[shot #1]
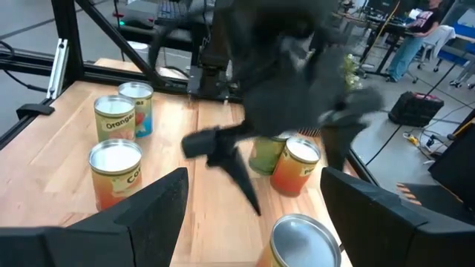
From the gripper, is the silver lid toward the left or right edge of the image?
left
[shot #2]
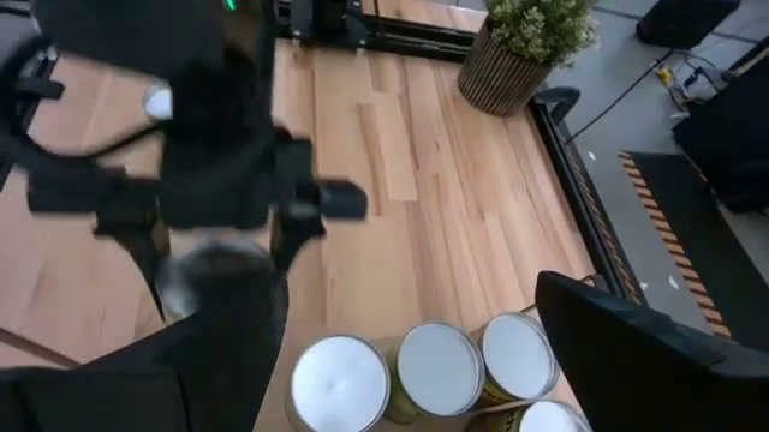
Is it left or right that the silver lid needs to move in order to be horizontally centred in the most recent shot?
left
